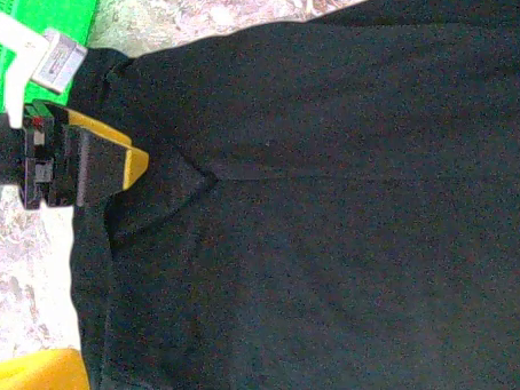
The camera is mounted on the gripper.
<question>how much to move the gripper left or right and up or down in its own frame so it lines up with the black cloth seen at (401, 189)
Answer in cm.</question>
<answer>right 6.4, then down 4.7</answer>
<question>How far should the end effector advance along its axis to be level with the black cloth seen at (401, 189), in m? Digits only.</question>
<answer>0.196</answer>
